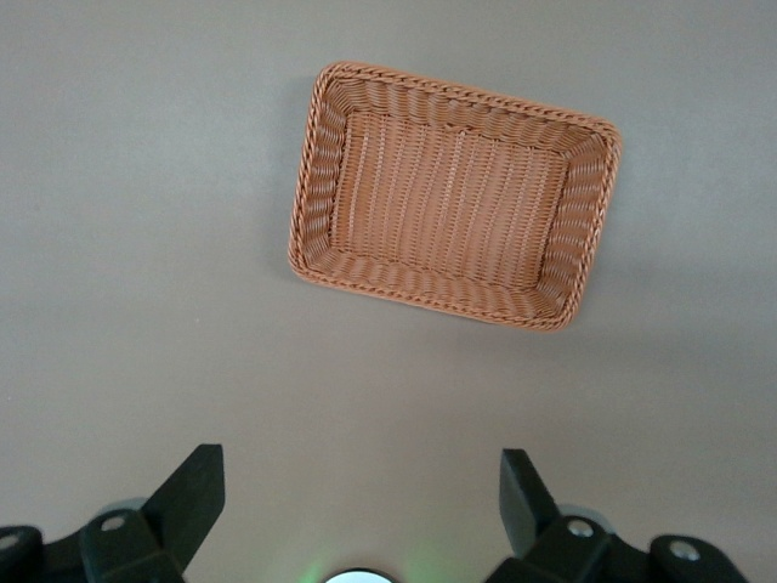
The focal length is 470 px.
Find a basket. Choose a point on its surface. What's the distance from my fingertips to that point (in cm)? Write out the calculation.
Where the fingertips would meet: pixel (362, 474), depth: about 16.4 cm
Basket: pixel (449, 197), depth: about 58.6 cm
Forward = object depth - fingertip depth = 58.6 - 16.4 = 42.2 cm
Right of the fingertips: about 8.2 cm
Down from the fingertips: about -18.6 cm
Straight-line distance = sqrt(forward^2 + right^2 + down^2) = sqrt(42.2^2 + 8.2^2 + (-18.6)^2) = 46.8 cm
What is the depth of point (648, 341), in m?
0.617
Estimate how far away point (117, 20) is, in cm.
55.3
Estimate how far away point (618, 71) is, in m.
0.552
